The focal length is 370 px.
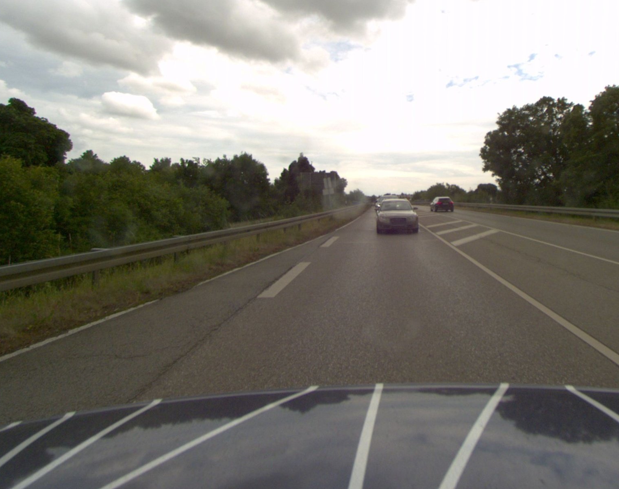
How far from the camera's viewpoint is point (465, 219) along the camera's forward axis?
72.8ft

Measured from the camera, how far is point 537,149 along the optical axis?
84.0 feet

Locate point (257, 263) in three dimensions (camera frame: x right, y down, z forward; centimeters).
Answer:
(-118, 44, 992)

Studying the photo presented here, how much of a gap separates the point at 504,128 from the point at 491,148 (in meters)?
2.19

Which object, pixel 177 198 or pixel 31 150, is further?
pixel 177 198

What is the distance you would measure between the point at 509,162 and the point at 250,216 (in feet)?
111

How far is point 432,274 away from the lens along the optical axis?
295 inches

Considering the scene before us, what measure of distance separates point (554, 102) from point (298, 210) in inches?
939

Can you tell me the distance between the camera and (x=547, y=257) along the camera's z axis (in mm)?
8418

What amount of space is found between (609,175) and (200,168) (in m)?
53.4

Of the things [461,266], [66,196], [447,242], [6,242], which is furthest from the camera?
[66,196]

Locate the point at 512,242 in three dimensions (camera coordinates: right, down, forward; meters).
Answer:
(6.72, -0.01, 11.21)

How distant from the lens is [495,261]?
8440 millimetres

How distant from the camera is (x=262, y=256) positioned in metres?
10.6

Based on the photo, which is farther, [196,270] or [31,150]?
[31,150]

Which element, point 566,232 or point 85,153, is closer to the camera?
point 566,232

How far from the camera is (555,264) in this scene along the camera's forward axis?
25.1 feet

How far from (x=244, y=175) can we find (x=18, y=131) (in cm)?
2878

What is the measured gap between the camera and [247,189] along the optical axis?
49742 millimetres

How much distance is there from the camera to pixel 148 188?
2570cm

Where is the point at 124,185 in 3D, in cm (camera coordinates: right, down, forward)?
(-1030, -353, 2367)

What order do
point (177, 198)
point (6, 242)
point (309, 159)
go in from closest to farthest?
point (6, 242) < point (177, 198) < point (309, 159)

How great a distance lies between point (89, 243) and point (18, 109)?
1005 centimetres
